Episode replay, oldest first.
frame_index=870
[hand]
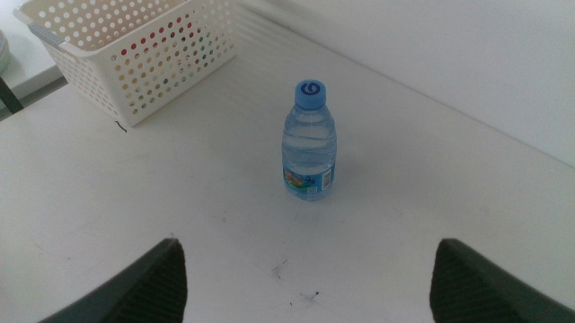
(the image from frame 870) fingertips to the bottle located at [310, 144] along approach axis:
12.6 inches
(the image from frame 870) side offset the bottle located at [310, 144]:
Right: 0.7 inches
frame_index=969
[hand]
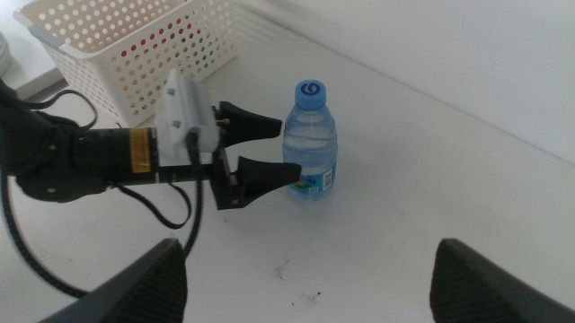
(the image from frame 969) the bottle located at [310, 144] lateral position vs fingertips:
Right: 0.6 inches
